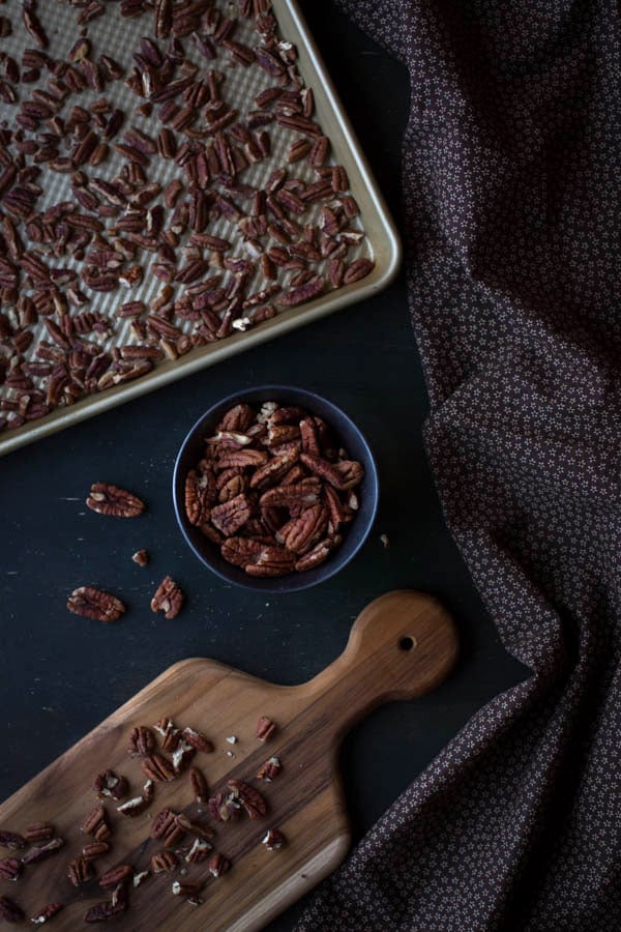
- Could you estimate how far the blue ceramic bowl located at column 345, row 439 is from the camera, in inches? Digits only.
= 32.9
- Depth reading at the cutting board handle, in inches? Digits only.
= 33.1
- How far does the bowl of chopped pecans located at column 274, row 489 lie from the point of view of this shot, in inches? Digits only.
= 32.5
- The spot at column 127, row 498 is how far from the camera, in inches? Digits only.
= 33.5
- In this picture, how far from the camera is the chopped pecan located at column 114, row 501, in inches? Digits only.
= 33.5
